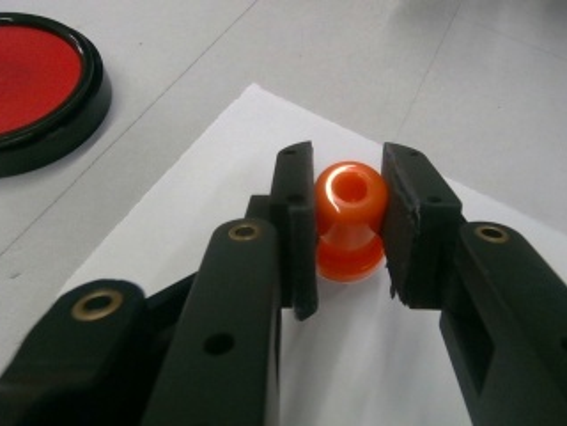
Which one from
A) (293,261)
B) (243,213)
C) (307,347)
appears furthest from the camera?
(243,213)

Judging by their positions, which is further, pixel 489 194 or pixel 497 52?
pixel 497 52

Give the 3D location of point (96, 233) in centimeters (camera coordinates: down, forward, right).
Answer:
(0.6, 12.7, -5.9)

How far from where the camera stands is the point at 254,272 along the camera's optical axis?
0.062 metres

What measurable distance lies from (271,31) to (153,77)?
6.0 centimetres

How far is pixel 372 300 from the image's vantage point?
0.391 feet

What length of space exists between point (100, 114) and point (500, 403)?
0.151 m

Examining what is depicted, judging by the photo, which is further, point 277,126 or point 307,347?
point 277,126

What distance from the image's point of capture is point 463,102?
0.543 ft

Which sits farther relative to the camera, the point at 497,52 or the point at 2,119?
the point at 497,52

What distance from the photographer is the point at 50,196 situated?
5.25 inches

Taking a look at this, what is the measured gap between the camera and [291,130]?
15.2 centimetres

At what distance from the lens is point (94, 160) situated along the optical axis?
14.1cm

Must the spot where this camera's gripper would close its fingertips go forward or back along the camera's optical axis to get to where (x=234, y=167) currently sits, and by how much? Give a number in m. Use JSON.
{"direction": "forward", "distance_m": 0.035}

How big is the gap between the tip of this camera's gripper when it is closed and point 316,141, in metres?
0.050

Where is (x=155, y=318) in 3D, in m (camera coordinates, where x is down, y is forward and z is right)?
(0.018, 0.067, -0.021)

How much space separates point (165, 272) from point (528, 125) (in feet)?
0.528

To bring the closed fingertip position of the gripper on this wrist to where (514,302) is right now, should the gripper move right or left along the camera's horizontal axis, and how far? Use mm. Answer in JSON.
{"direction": "right", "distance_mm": 18}

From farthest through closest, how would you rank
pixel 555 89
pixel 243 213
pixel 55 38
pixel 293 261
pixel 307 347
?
pixel 555 89 > pixel 55 38 > pixel 243 213 > pixel 307 347 > pixel 293 261

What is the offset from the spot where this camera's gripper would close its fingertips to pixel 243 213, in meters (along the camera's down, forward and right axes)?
(0.005, 0.026, -0.028)

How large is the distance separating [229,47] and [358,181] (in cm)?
11.4

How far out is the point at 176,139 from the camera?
0.147 m

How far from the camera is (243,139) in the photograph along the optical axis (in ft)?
0.488

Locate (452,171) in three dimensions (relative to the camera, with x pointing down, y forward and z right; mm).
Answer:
(-16, 146, 67)

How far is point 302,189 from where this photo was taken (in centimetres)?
8.0

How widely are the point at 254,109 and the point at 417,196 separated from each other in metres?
0.098

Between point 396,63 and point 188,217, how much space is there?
11.9 cm
